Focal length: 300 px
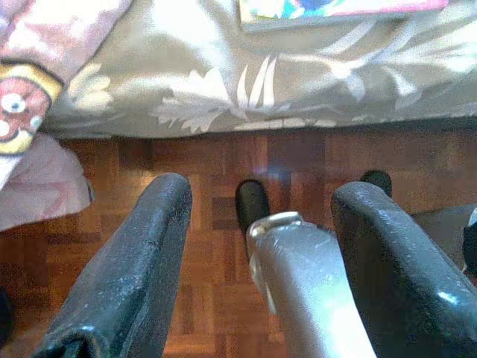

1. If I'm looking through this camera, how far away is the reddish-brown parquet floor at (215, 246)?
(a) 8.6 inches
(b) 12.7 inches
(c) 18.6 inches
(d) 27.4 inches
(d)
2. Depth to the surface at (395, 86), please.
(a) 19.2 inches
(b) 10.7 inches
(b)
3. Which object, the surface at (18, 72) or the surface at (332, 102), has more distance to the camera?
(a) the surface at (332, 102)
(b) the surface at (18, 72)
(a)
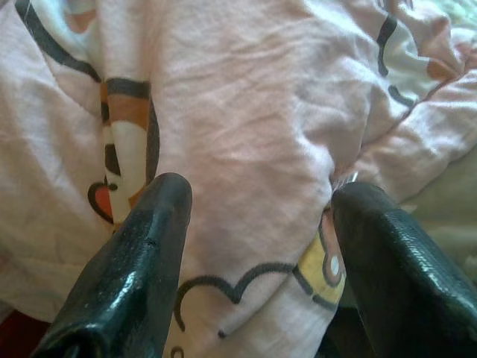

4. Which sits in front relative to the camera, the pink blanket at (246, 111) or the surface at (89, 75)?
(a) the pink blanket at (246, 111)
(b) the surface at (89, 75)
(a)
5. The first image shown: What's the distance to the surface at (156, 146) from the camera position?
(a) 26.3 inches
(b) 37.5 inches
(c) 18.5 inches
(a)
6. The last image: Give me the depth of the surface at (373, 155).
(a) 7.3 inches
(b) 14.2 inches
(a)
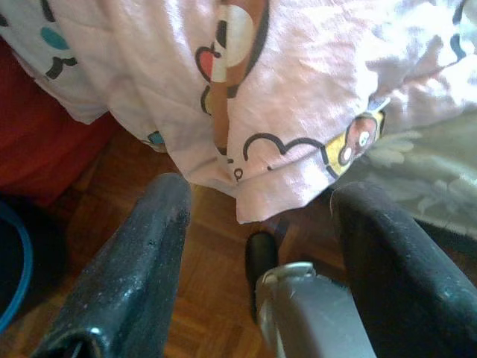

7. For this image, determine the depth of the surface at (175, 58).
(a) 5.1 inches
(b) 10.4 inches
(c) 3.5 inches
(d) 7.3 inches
(b)
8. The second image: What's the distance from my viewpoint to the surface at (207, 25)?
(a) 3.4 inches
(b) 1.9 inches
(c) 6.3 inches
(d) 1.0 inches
(c)
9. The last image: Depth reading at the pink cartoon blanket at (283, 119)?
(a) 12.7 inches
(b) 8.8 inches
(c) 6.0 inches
(b)
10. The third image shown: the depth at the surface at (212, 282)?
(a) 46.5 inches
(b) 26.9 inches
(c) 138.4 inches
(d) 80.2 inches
(b)
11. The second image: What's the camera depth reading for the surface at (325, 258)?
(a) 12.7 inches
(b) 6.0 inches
(b)
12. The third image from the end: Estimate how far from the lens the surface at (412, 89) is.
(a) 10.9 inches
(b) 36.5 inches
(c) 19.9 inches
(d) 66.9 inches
(a)
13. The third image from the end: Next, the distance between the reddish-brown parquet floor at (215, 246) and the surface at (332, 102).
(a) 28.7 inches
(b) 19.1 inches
(b)
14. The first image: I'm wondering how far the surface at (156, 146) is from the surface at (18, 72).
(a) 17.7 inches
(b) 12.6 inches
(a)
